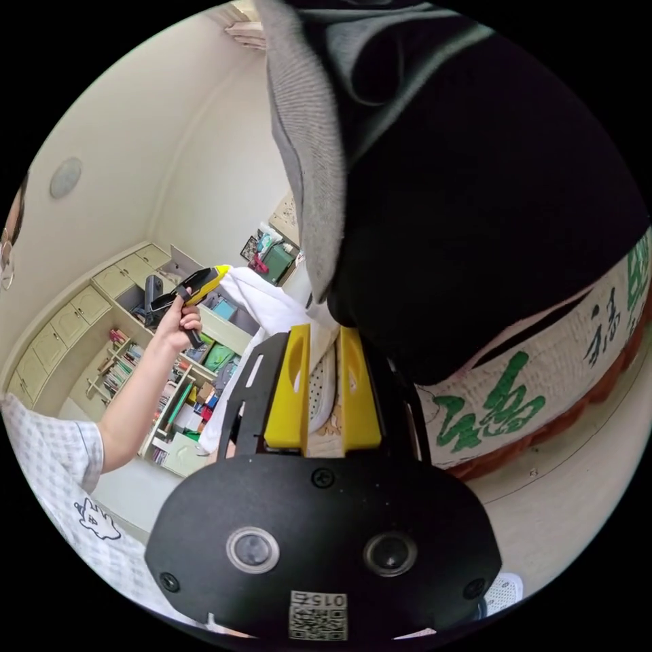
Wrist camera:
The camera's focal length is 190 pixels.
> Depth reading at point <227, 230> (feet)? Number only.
7.9
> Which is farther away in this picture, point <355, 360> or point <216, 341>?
point <216, 341>
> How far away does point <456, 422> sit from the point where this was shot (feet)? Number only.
0.4
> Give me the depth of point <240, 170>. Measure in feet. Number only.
6.2
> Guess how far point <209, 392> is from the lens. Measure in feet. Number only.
6.9
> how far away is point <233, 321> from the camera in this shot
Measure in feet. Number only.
10.4
